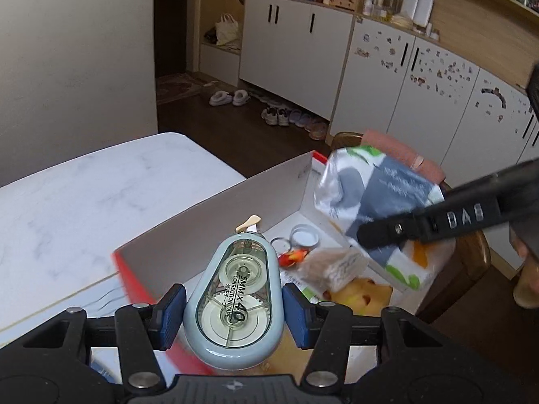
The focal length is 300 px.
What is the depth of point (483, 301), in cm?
112.6
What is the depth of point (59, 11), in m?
0.75
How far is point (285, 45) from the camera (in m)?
1.92
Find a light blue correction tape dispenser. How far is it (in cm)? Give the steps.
Location: (233, 320)
Edges: (189, 298), (280, 288)
Span in pixels = √((280 − 189)² + (298 − 288)²) = 92 px
Actual span ≈ 4.3 cm
Distance from the camera = focal length × actual span ÷ span in pixels = 300 × 4.3 ÷ 92 = 14.0 cm
